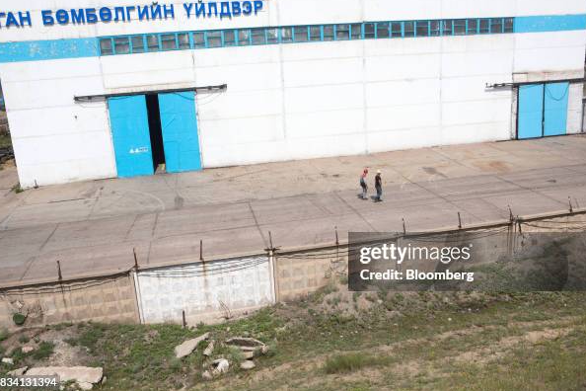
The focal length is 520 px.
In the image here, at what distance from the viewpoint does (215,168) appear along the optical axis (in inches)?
1286

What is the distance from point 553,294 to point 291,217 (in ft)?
34.5

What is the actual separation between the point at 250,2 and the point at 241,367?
75.6ft

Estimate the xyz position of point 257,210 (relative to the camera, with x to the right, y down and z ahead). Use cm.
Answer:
(-162, 71, 2404)

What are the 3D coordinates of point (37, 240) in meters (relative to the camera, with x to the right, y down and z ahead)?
(-10.84, 1.91, 22.18)

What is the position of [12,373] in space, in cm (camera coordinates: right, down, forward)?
(-787, 500, 1464)

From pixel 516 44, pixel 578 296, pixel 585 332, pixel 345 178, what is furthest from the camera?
pixel 516 44

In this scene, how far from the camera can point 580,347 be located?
13.2 m

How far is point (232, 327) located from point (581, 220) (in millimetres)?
13801

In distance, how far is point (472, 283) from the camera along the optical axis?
1796 centimetres

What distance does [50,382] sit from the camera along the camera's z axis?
565 inches

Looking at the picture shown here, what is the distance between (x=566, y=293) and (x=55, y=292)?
16608 mm

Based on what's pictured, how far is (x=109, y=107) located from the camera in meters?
30.7

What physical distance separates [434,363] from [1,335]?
1264 cm

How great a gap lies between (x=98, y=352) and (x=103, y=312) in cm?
129

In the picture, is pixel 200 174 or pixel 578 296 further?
pixel 200 174

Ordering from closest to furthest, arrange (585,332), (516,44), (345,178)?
(585,332), (345,178), (516,44)

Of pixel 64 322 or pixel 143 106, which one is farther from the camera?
pixel 143 106

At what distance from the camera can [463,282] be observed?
17.9m

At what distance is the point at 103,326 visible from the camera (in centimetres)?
1607

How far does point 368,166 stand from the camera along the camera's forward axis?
103ft

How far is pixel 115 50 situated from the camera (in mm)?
30097

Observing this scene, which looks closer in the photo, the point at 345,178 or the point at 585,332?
the point at 585,332
